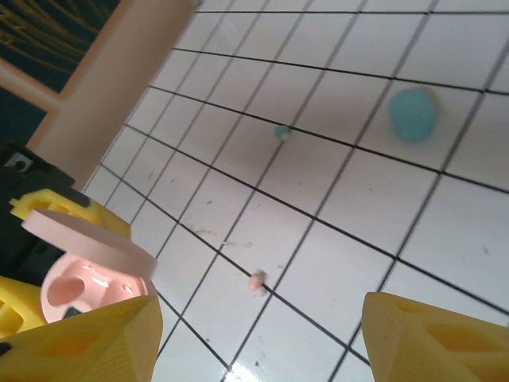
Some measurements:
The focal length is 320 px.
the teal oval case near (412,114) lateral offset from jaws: right by 16.6 cm
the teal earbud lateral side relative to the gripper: right
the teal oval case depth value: 33.4 cm
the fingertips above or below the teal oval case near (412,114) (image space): below
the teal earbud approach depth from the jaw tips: 36.0 cm
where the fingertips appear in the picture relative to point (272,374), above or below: above
